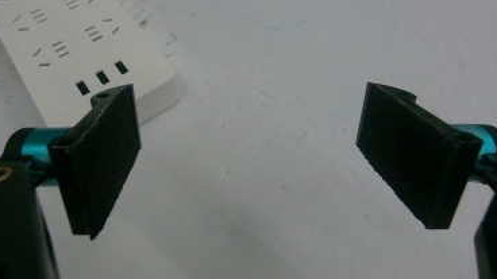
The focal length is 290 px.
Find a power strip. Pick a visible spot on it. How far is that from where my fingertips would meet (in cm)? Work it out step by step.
Where the fingertips would meet: at (248, 134), depth ≈ 11.2 cm
Power strip: at (79, 47), depth ≈ 20.7 cm
Ahead = object depth - fingertip depth = 20.7 - 11.2 = 9.5 cm
Right of the fingertips ≈ -11.2 cm
Down from the fingertips ≈ -5.5 cm
Total distance = √(ahead² + right² + down²) = √(9.5² + (-11.2)² + (-5.5)²) = 15.7 cm
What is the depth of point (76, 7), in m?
0.23
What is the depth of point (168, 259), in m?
0.17
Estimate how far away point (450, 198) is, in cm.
7.4
